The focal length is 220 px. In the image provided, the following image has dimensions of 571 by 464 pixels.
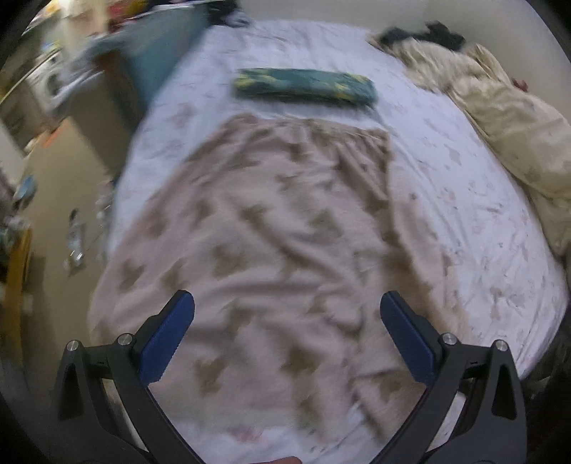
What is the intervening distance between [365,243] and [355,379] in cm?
16.7

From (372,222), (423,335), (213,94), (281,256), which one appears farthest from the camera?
(213,94)

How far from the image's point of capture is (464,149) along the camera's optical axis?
40.3 centimetres

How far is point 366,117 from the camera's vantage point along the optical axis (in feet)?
1.322

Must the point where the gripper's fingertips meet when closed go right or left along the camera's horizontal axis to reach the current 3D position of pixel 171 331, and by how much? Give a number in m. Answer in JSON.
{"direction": "left", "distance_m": 0.051}

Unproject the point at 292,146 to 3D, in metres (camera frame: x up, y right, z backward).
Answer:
(0.132, 0.010, -0.332)

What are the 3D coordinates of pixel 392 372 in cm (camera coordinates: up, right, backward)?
(-16.4, 12.3, -19.2)

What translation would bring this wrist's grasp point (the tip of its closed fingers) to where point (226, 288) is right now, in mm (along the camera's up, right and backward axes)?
(-28, -63, -91)

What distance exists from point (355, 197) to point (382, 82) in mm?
462

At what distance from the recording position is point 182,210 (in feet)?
0.852

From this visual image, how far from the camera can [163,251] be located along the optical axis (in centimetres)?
23.3

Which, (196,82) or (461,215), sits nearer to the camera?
(461,215)

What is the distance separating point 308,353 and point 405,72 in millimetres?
976

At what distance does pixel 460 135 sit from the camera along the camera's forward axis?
43.4 cm

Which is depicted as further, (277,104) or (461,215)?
(277,104)

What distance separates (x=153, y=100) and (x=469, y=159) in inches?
29.52

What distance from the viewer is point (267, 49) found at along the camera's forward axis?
56.0 cm

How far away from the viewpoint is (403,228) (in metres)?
0.278

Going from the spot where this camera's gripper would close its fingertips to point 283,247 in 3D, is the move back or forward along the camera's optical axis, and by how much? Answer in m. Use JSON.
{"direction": "forward", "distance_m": 0.120}

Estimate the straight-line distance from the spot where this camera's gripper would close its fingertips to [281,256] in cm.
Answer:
11.7

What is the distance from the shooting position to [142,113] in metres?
0.331

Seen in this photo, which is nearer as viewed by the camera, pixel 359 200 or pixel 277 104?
pixel 359 200

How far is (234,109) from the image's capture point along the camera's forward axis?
37.3cm

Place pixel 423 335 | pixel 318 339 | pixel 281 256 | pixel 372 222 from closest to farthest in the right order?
1. pixel 423 335
2. pixel 318 339
3. pixel 281 256
4. pixel 372 222

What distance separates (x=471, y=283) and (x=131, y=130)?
71.3 cm

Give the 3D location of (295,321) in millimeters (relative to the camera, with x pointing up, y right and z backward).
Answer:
(-93, 9, -209)

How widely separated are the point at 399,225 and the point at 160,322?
29.8cm
